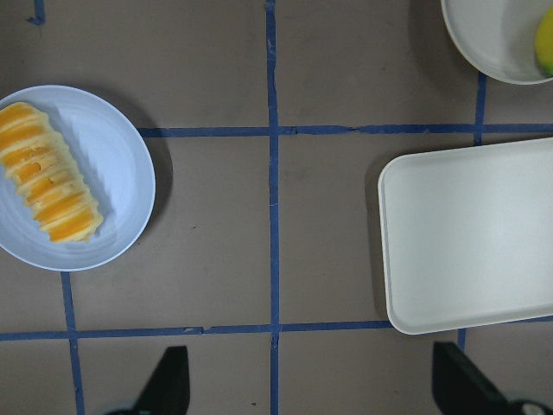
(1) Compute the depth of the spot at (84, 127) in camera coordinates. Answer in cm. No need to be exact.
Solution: 44
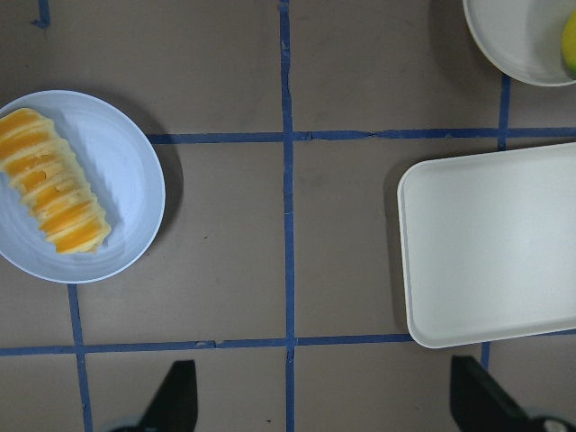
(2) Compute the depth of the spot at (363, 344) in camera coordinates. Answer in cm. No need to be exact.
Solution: 50
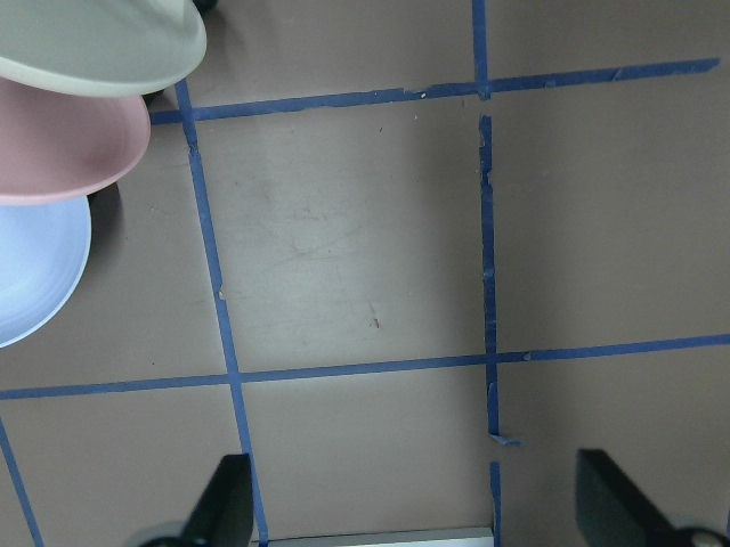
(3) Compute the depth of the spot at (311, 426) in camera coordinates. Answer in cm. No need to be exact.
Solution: 51
